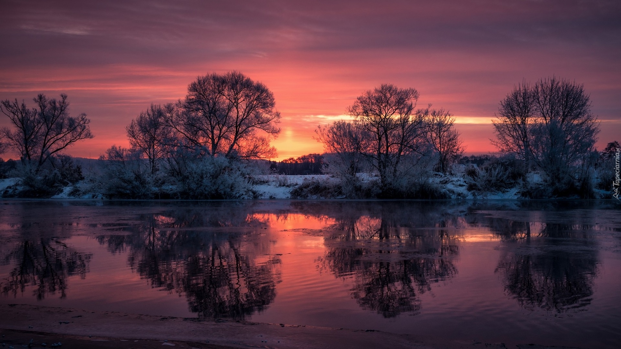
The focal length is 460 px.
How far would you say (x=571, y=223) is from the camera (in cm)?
1723

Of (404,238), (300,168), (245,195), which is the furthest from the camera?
(300,168)

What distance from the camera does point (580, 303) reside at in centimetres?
700

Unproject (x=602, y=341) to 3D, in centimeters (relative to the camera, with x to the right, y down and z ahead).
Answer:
(350, 201, 548)

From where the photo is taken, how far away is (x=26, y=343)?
5227 millimetres

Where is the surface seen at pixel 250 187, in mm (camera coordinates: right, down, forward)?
(-4965, 1117, 37969)

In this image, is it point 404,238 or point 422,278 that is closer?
point 422,278

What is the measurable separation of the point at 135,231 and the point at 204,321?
10.5 m

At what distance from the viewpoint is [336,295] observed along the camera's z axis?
24.7ft

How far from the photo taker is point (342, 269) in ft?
31.1

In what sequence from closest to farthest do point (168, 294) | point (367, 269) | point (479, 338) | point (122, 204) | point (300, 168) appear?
point (479, 338), point (168, 294), point (367, 269), point (122, 204), point (300, 168)

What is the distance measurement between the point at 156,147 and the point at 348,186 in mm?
18240

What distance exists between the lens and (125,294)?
762 cm

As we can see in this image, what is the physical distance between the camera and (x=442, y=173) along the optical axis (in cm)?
4088

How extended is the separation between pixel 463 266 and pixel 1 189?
48.4 metres

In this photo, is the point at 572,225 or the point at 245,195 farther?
the point at 245,195

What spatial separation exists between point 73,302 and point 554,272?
8716 millimetres

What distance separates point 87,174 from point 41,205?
1077 cm

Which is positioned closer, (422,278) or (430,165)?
(422,278)

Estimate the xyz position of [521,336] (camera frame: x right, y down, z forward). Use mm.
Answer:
(2603, 2008, 5637)

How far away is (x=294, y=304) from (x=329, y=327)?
3.82 feet

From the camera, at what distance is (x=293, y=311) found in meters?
6.73

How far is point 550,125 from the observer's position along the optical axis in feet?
112
